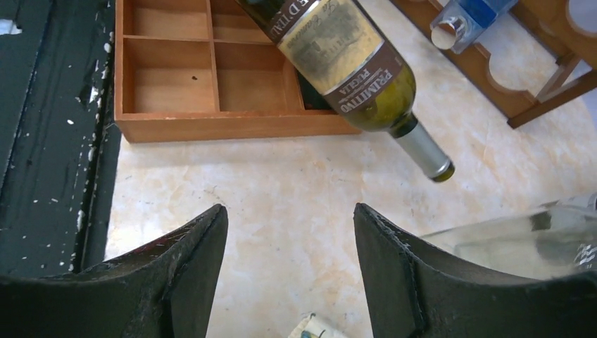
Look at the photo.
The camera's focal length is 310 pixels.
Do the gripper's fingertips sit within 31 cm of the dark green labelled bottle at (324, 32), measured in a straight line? yep
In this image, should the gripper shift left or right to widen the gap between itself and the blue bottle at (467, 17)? left
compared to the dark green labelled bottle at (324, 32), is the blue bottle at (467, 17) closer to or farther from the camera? farther
